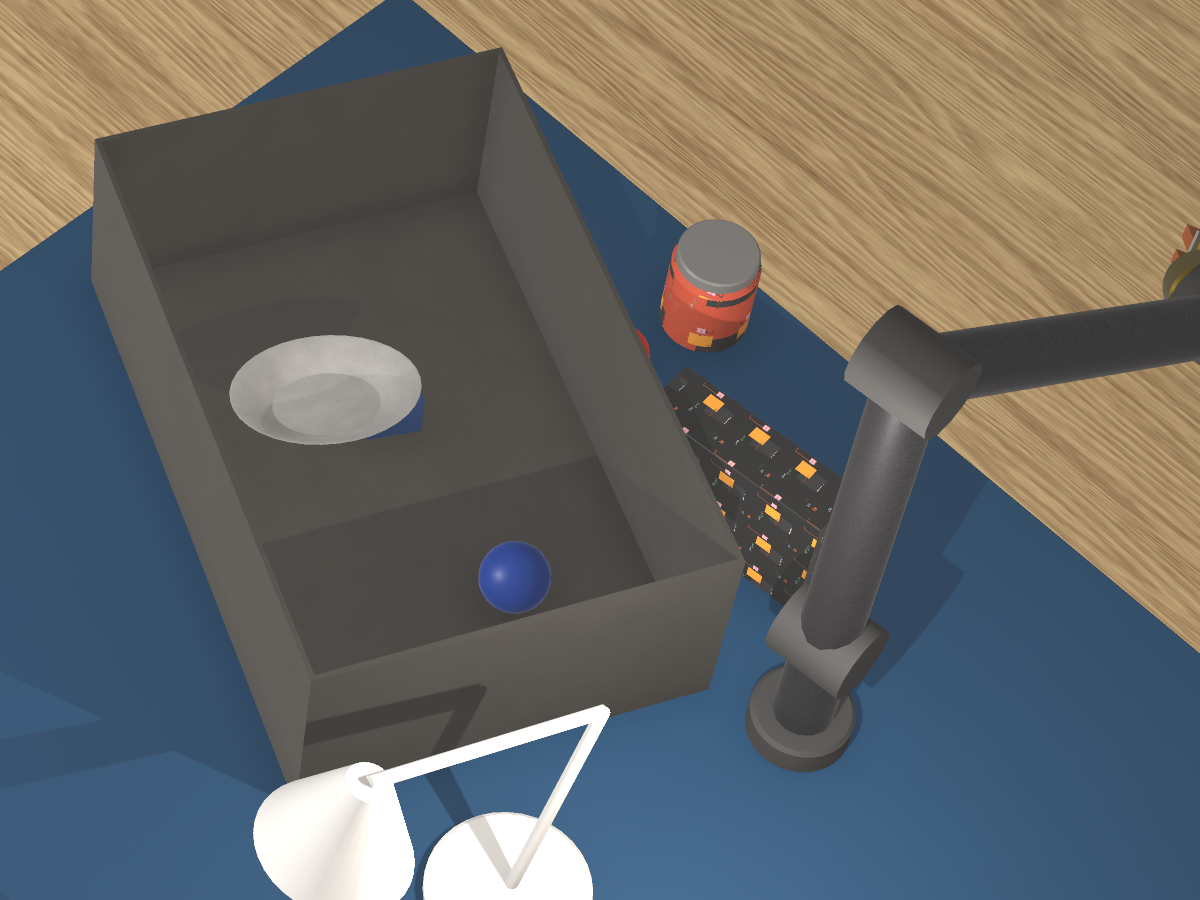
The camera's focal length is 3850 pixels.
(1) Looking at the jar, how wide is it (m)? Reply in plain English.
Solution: To grasp the jar, the gripper must open about 0.09 metres.
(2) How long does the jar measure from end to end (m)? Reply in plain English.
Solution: The longest measurement of the jar is around 0.13 metres.
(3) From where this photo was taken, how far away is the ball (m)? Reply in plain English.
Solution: From the lens, the ball is about 3.49 metres away.
